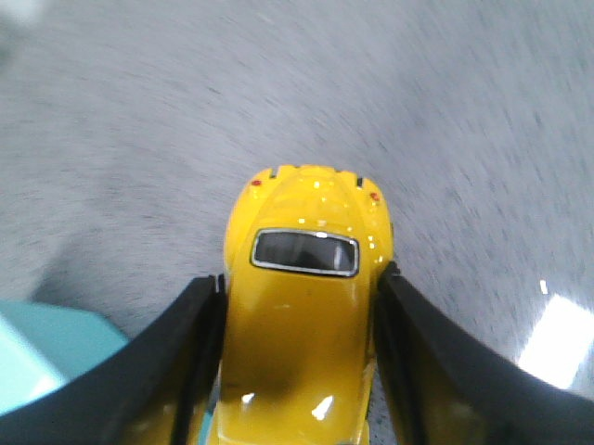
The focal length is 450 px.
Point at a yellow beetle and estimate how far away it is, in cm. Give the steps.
Pixel: (310, 243)
Endpoints: (229, 301), (370, 314)
Span in the image = sqrt((370 - 229)**2 + (314 - 301)**2) = 142 px
Physical span ~ 3.5 cm
Depth = focal length * physical span / span in the image = 450 * 3.5 / 142 = 11.1 cm
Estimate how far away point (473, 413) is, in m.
0.066
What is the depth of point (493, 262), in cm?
25.6
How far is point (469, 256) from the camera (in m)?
0.260
